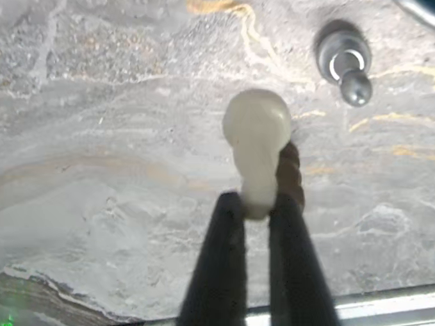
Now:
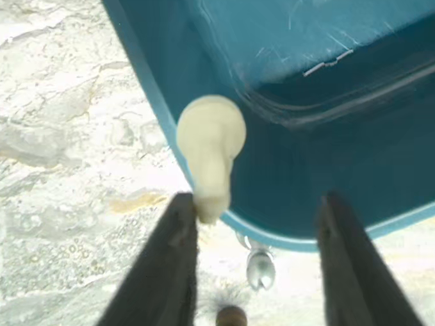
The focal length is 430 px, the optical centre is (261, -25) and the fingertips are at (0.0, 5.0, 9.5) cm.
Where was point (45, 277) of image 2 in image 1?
[97, 63]
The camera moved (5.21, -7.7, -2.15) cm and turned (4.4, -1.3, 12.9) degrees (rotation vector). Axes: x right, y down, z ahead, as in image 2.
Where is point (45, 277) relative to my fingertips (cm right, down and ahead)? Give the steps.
Match in image 1: (97, 63)
Lens distortion: small, but non-square pixels can throw off triangulation
Depth ≈ 22.5 cm
Right of the camera ≈ -11.3 cm
Down from the camera ≈ 14.9 cm
From the fingertips = (right, down, depth) − fingertips = (-11.3, 14.9, 22.5) − (0.0, 5.0, 9.5) = (-11.3, 9.9, 13.0) cm
Between the fingers? no
